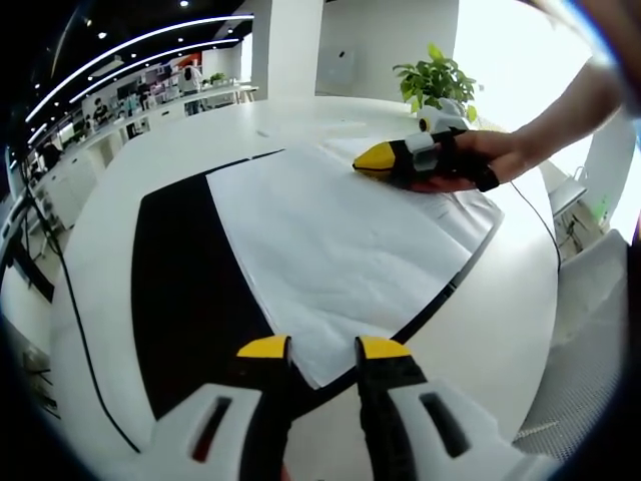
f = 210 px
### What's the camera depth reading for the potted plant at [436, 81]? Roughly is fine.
22 in.

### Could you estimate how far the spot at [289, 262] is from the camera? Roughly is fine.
7 in.

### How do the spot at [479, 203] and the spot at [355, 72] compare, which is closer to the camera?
The spot at [479, 203].

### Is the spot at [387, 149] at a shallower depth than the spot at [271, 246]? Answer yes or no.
No.

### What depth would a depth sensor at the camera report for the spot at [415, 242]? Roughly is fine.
7 in.

